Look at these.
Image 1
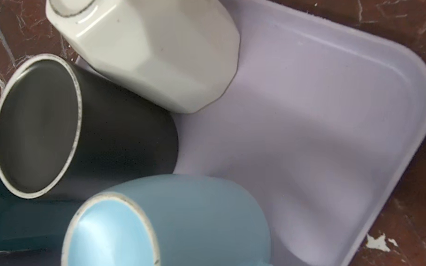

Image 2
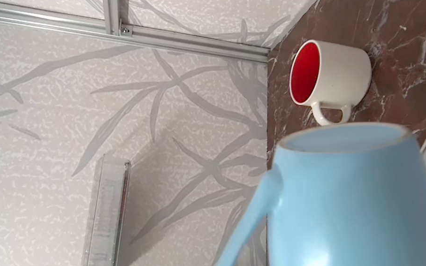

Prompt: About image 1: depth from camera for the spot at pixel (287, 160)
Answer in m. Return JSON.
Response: {"result_m": 0.208}

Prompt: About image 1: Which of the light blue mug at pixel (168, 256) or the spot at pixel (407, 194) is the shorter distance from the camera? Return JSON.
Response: {"result": "light blue mug at pixel (168, 256)"}

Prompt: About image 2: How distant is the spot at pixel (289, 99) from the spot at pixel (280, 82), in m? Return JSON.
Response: {"result_m": 0.060}

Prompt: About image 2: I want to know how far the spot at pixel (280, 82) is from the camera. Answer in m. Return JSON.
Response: {"result_m": 0.728}

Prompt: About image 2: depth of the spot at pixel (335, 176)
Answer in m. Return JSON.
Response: {"result_m": 0.130}

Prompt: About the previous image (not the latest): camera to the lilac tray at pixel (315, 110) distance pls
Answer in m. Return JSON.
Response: {"result_m": 0.206}

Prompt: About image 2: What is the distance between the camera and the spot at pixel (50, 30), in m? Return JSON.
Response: {"result_m": 0.756}

